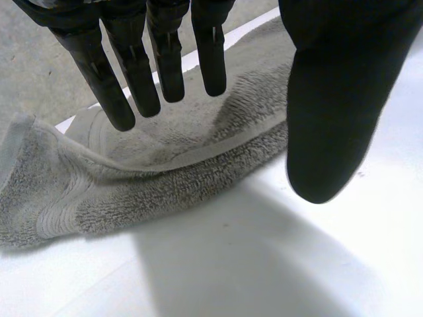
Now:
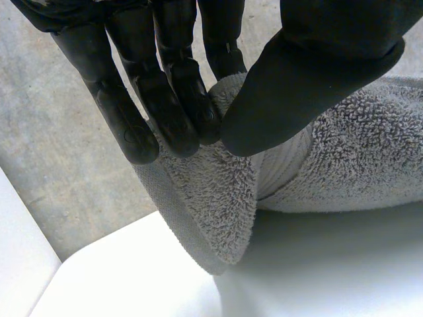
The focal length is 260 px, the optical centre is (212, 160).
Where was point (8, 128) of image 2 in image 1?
out of view
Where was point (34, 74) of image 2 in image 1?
out of view
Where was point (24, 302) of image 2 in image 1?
out of view
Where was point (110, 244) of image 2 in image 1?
out of view
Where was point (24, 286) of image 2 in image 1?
out of view
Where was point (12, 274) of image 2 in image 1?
out of view
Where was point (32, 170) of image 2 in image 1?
out of view
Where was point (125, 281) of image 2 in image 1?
out of view
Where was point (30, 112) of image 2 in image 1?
out of view
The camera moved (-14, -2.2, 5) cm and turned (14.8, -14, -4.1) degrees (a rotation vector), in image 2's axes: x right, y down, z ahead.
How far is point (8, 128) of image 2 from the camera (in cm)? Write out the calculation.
Same point in image 1: out of view, so can't triangulate
Estimated depth ≈ 50.9 cm
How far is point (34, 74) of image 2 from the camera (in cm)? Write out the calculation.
Same point in image 1: out of view, so can't triangulate
Estimated depth ≈ 50.8 cm
